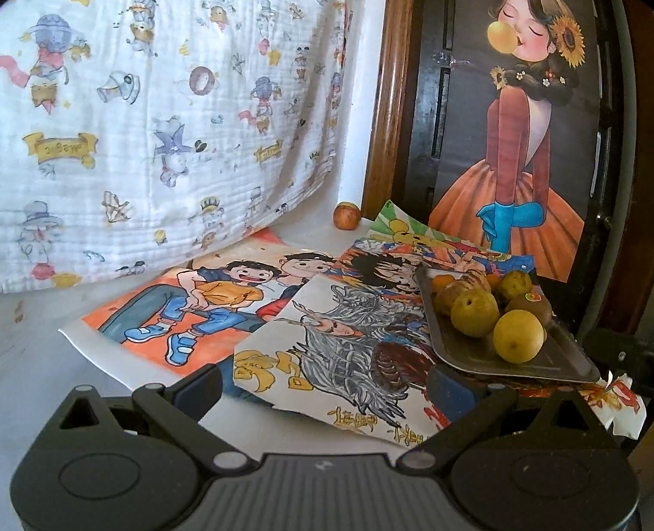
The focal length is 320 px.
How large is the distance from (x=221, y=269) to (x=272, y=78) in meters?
0.283

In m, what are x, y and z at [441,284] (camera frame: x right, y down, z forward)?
(0.162, 0.025, 0.432)

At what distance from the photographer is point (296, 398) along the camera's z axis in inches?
7.48

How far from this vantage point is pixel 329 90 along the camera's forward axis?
0.599m

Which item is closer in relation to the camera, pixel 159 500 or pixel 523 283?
pixel 159 500

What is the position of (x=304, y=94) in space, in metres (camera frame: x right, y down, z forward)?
(-0.038, -0.294, 0.493)

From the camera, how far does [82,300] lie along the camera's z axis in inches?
9.75

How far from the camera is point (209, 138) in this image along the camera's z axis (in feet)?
1.089

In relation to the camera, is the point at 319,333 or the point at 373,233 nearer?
the point at 319,333

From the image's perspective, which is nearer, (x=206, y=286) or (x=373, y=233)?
(x=206, y=286)

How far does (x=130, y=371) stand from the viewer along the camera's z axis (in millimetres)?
199

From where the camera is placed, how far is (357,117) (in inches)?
31.49

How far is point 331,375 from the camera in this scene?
222 millimetres

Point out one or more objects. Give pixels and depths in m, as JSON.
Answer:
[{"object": "reddish fruit", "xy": [347, 215], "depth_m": 0.752}, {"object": "tray", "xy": [474, 355], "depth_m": 0.293}, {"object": "orange dress", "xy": [521, 162], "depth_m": 0.897}, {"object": "printed cloth", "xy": [149, 119], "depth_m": 0.251}]

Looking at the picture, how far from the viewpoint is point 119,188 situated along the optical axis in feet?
0.801

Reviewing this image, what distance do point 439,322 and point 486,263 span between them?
0.278 meters

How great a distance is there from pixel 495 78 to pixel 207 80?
0.976 meters

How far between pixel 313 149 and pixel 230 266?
0.977ft
